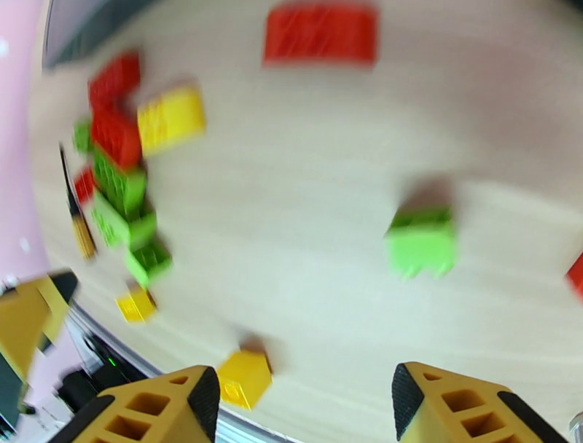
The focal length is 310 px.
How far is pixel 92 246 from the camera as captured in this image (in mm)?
316

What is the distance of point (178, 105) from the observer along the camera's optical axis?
17.7 centimetres

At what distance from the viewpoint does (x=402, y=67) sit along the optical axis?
0.431ft

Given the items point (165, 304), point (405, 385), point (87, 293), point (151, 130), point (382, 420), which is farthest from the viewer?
point (87, 293)

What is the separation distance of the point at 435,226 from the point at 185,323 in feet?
0.814

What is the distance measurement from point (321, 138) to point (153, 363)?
372mm

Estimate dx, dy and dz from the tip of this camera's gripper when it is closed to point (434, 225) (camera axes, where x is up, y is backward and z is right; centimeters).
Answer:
(5.1, -3.6, 5.7)

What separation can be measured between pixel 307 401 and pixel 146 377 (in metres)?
0.307

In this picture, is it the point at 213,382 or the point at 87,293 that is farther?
the point at 87,293

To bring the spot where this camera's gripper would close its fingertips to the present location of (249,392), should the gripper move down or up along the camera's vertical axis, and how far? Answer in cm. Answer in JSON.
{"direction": "down", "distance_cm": 7.8}

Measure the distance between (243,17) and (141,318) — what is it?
0.290 meters

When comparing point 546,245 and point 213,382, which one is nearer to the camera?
point 213,382

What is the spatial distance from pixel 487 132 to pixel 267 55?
0.392 feet

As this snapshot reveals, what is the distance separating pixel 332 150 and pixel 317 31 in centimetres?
6.6

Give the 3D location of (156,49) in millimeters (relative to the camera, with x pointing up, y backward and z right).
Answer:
(142, -188, -114)

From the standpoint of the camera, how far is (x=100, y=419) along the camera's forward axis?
50 mm

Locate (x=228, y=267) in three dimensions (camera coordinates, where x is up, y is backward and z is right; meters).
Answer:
(-0.028, -0.224, -0.053)

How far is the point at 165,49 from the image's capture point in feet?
0.606

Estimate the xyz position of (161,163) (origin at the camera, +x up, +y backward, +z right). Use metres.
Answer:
(0.052, -0.221, -0.110)

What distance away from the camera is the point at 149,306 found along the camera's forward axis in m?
0.285

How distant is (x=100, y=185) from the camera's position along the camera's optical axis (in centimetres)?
23.4

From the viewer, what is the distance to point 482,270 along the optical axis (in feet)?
0.482

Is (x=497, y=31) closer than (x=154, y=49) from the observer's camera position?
Yes

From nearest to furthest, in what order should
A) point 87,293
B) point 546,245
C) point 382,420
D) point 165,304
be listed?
point 546,245
point 382,420
point 165,304
point 87,293

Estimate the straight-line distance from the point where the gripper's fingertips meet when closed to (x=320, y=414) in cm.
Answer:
19.6

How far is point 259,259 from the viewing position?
0.208 meters

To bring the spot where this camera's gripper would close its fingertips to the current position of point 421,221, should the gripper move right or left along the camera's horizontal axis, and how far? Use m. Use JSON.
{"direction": "right", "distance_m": 0.054}
